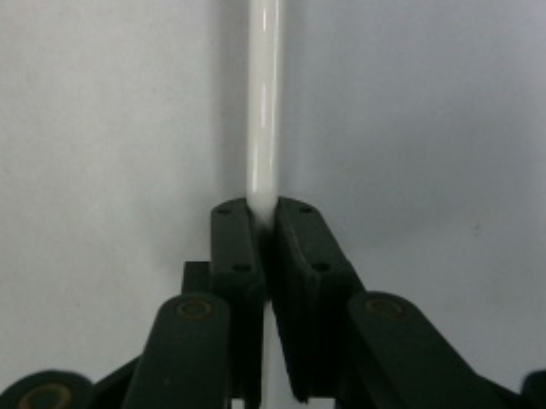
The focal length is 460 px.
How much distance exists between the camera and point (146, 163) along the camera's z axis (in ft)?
0.355

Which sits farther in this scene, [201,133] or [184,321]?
[201,133]

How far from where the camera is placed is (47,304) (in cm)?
11.4

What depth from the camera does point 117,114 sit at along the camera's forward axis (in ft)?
0.341

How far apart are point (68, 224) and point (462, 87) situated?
0.102 meters

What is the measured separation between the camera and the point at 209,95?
4.19 inches

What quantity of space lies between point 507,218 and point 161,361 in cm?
10.4

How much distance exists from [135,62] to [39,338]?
3.00 inches

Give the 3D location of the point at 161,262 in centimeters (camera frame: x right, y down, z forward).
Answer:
(-2.9, 1.5, 11.5)

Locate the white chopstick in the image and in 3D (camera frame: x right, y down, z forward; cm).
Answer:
[264,79], at (-0.2, -2.8, 10.3)

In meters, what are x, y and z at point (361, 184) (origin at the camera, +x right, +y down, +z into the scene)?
(0.022, -0.005, 0.118)

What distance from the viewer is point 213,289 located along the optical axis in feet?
0.239

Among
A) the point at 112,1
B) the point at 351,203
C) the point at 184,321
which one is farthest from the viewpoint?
the point at 351,203

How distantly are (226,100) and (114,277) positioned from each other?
0.174 feet

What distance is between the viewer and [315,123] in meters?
0.112

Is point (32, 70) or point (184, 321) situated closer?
point (184, 321)

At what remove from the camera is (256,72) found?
0.337ft

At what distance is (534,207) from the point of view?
0.127m
